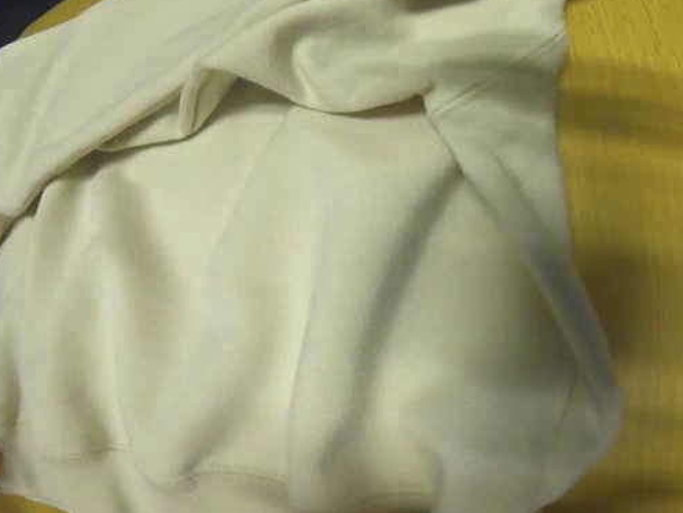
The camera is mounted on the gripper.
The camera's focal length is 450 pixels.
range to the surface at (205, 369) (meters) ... 0.147
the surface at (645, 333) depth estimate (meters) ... 0.114
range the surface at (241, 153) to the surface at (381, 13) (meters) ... 0.084
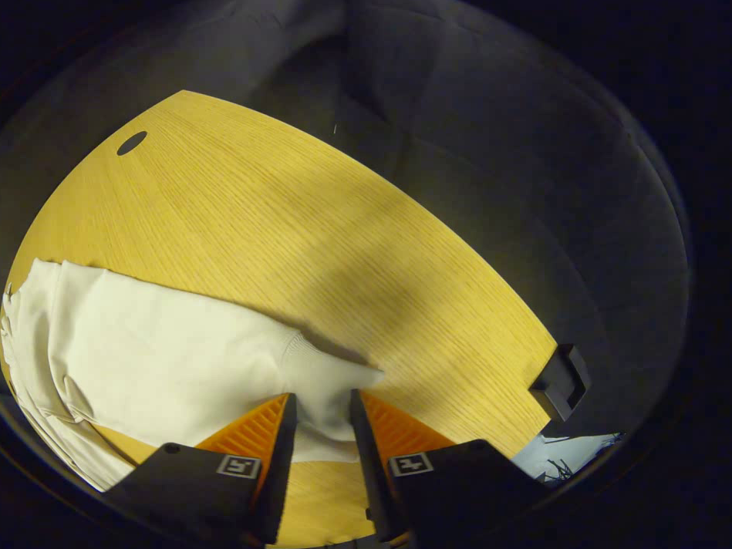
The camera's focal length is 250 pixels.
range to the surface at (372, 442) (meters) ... 0.079
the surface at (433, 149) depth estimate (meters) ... 0.418
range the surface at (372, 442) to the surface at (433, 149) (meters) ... 0.507
